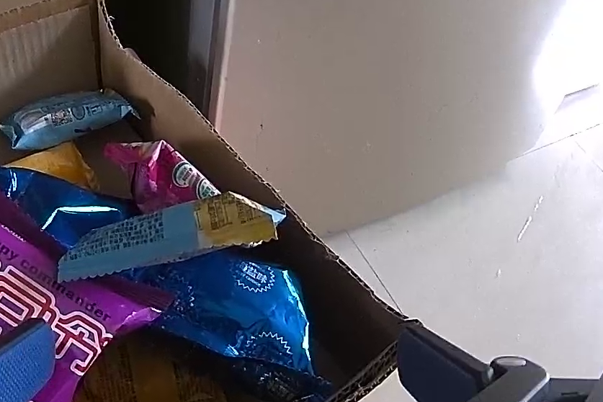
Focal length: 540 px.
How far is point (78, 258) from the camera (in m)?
0.169
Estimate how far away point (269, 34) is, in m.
0.381
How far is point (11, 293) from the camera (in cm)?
15.9
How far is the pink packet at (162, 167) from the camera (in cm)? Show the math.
True span ≈ 2.8 cm
Edge pixels: (129, 190), (181, 156)
Span in pixels = √((181 − 129)² + (190 − 156)²) = 62 px
Distance from the camera = focal length × true span / span in pixels = 540 × 2.8 / 62 = 24.4 cm
